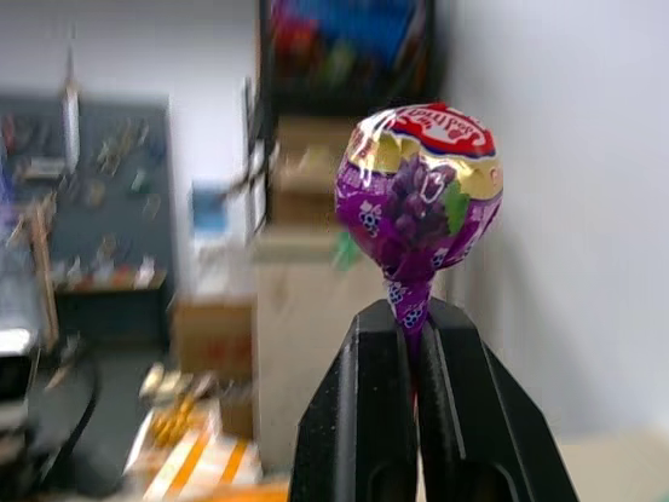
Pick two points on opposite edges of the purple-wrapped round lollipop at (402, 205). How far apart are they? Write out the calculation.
Physical size ≈ 2.9 cm
Opposite edges: (339, 166), (471, 249)
Size in the image = √((471 - 339)² + (249 - 166)²) = 156 px
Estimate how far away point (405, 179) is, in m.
0.08
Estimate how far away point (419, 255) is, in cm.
8.2
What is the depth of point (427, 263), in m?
0.08
